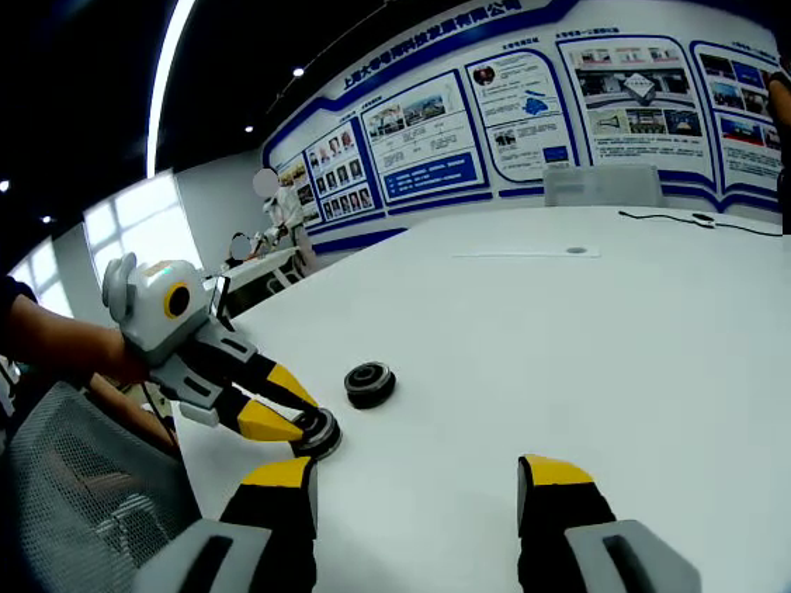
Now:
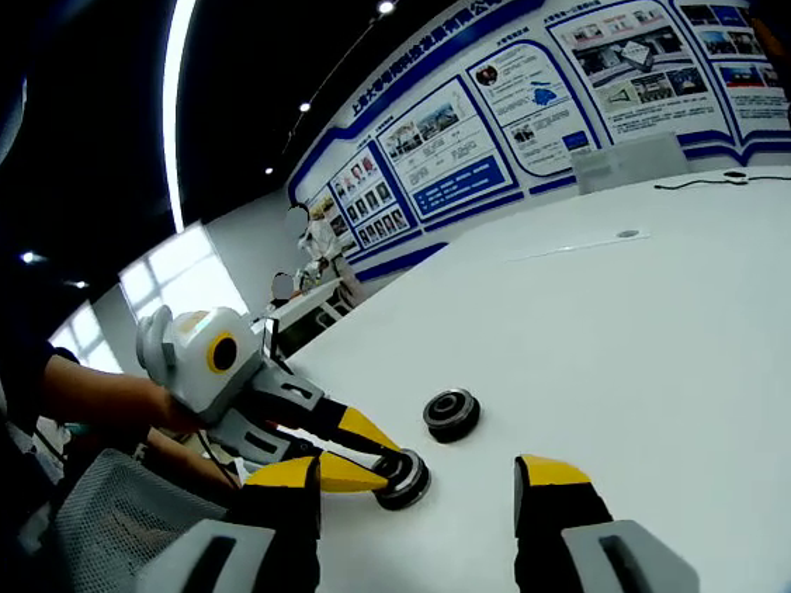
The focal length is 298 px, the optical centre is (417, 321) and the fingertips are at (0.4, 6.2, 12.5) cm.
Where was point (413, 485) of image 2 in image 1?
[325, 440]
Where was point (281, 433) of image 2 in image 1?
[216, 380]
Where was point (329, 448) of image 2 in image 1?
[256, 398]
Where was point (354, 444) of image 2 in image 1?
[279, 398]
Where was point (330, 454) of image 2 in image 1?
[257, 403]
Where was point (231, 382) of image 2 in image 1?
[179, 329]
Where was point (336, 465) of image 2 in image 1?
[261, 413]
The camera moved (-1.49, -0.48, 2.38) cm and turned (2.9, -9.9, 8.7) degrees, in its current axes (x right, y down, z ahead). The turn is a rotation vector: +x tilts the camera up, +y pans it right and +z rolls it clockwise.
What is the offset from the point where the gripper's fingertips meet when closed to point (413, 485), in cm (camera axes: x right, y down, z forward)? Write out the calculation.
Same point in image 1: (325, 440)
Lens distortion: too large to triangulate
Depth by eye ≈ 16.7 cm
Right of the camera ≈ -0.2 cm
Down from the camera ≈ 10.3 cm
From the fingertips = (right, down, depth) - fingertips = (-0.2, 10.3, 16.7) - (0.4, 6.2, 12.5) = (-0.6, 4.1, 4.2) cm
Would the fingertips close on that exact spot? no
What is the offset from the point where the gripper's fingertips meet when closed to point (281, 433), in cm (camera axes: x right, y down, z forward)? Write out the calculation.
Same point in image 1: (216, 380)
Lens distortion: large, but it mostly cancels out here
Without the rotation = (216, 380) rotated by (-2.9, 9.9, -8.7) degrees = (293, 414)
Disparity in y = 414 - 433 = -19 px
Pixels from centre = 414 - 321 = 93 px
Depth = (focal length * move down - pixels from centre * move ahead) / disparity = (298 * (-0.48) - 93 * 2.38) / (-19) = (-143.04 - 221.34) / (-19) = -364.38 / (-19) = 19.2 cm
Right of the camera ≈ -10.0 cm
Down from the camera ≈ 8.3 cm
From the fingertips = (right, down, depth) - fingertips = (-10.0, 8.3, 19.2) - (0.4, 6.2, 12.5) = (-10.4, 2.1, 6.7) cm
Would the fingertips close on that exact spot? no
